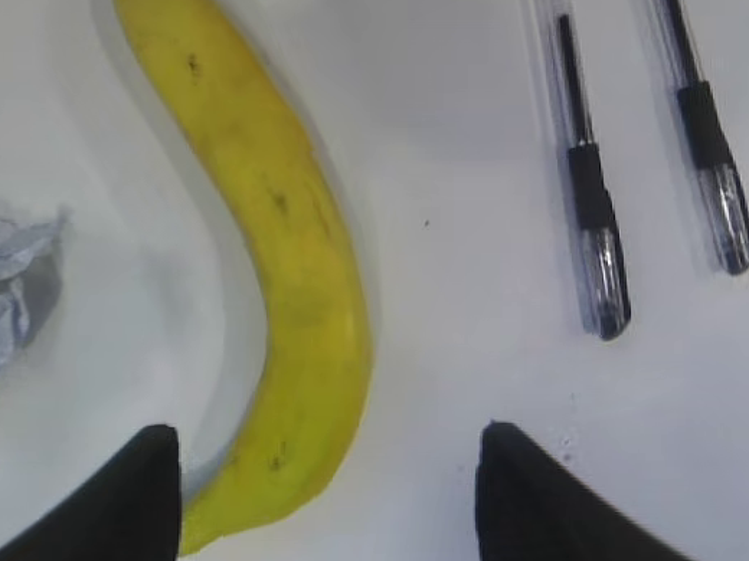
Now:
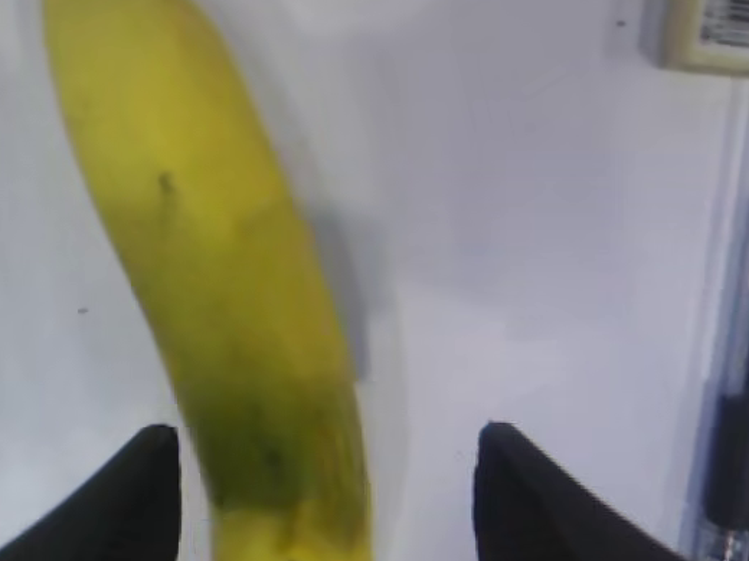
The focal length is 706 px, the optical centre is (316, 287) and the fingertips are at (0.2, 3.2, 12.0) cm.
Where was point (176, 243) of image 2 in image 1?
[203, 94]
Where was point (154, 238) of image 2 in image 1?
[192, 93]
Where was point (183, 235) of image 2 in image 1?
[207, 89]
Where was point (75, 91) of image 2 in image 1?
[136, 32]
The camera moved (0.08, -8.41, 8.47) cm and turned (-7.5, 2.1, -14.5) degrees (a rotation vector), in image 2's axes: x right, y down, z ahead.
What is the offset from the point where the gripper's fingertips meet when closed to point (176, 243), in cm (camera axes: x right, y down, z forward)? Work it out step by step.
Same point in image 1: (203, 94)
Lens distortion: small
With the camera's turn undone = (203, 94) rotated by (7.5, -2.1, 14.5) degrees = (237, -37)
Shift in y = -37 - 243 = -280 px
Pixels from centre = -37 - 287 = -324 px
Depth = (focal length · move down - pixels from centre · move ahead) / shift = (706 · (-8.41) - (-324) · 8.47) / (-280) = (-5937.46 - (-2744.28)) / (-280) = -3193.18 / (-280) = 11.4 cm
Right of the camera = (x - centre x) · depth / focal length = (176 - 316) · 11.4 / 706 = -2.3 cm
Down from the camera = (y - centre y) · depth / focal length = (243 - 287) · 11.4 / 706 = -0.7 cm
From the fingertips = (right, down, depth) - fingertips = (-2.3, -0.7, 11.4) - (0.2, 3.2, 12.0) = (-2.5, -3.9, -0.6) cm
Is that point where the fingertips would close? no
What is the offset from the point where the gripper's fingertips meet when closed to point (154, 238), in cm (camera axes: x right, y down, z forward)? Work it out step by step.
Same point in image 1: (192, 93)
Lens distortion: small
With the camera's turn undone = (192, 93) rotated by (7.5, -2.1, 14.5) degrees = (226, -42)
Shift in y = -42 - 238 = -280 px
Pixels from centre = -42 - 287 = -329 px
Depth = (focal length · move down - pixels from centre · move ahead) / shift = (706 · (-8.41) - (-329) · 8.47) / (-280) = (-5937.46 - (-2786.63)) / (-280) = -3150.83 / (-280) = 11.3 cm
Right of the camera = (x - centre x) · depth / focal length = (154 - 316) · 11.3 / 706 = -2.6 cm
Down from the camera = (y - centre y) · depth / focal length = (238 - 287) · 11.3 / 706 = -0.8 cm
From the fingertips = (right, down, depth) - fingertips = (-2.6, -0.8, 11.3) - (0.2, 3.2, 12.0) = (-2.8, -4.0, -0.7) cm
Is that point where the fingertips would close? no
